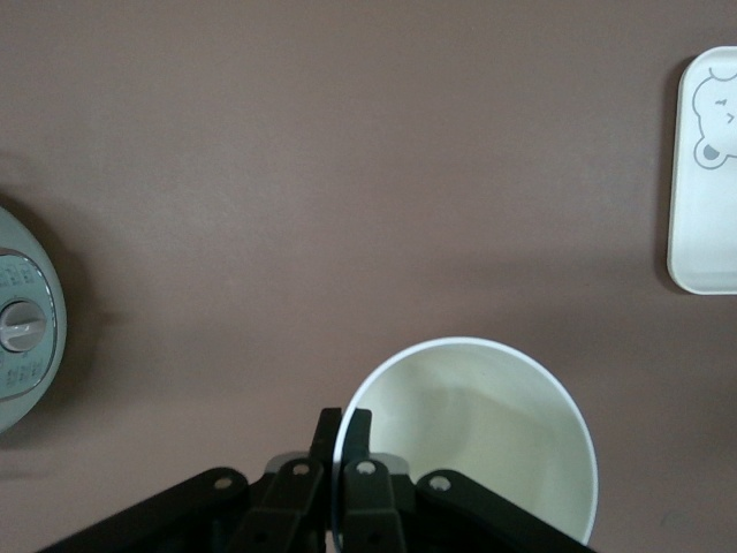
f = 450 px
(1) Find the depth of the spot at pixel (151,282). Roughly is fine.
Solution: Around 431 mm.
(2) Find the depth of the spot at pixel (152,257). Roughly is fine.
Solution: Around 428 mm.
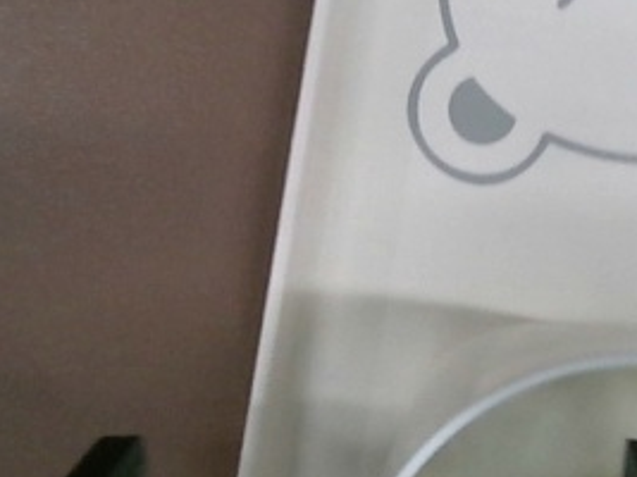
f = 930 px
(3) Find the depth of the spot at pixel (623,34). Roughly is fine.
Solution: Around 196 mm.
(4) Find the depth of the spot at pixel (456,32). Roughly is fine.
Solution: Around 198 mm.
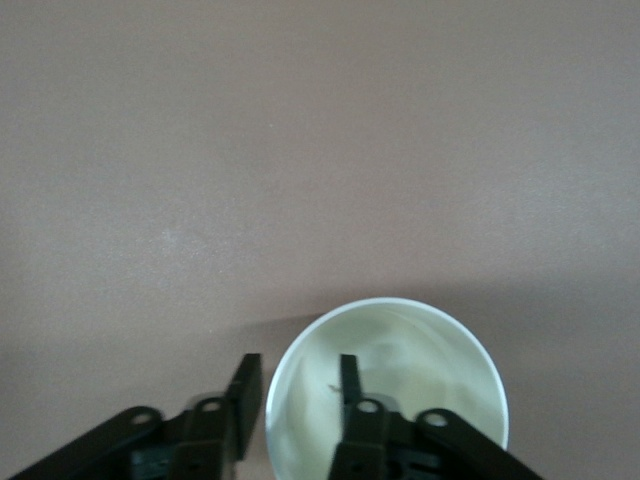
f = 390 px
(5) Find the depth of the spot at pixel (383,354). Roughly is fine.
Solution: Around 192 mm.
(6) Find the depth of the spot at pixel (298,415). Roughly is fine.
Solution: Around 175 mm.
